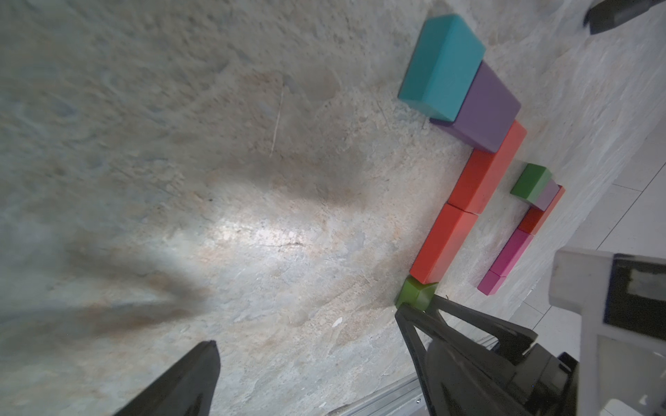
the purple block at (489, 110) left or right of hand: right
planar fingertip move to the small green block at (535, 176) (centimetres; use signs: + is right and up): (+20, +2)
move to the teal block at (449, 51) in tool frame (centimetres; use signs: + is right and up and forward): (+5, +10, +5)
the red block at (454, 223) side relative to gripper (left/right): right
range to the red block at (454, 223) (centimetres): 17
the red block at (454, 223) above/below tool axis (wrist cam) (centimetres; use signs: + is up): +1
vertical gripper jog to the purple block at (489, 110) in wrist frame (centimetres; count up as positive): +8
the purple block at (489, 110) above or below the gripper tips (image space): above
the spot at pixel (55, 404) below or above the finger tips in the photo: below
